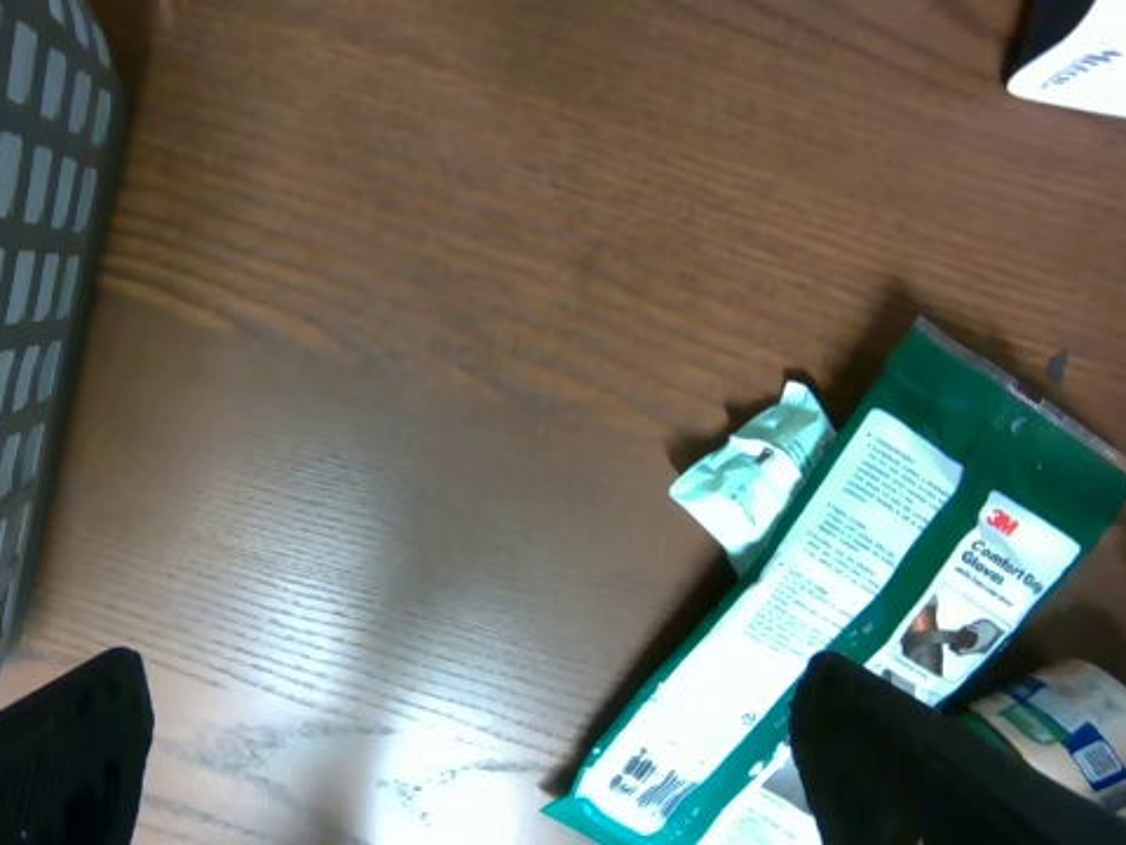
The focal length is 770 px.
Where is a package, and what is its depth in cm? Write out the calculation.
Position in the image: (733, 491)
Edge pixels: (707, 528), (829, 422)
Span in the image = sqrt((829 - 707)^2 + (528 - 422)^2) = 162 px
Actual span: about 7.5 cm
Distance from the camera = focal length * actual span / span in the image = 770 * 7.5 / 162 = 35.6 cm
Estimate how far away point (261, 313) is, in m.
0.368
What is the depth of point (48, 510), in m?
0.382
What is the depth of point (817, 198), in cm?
36.2
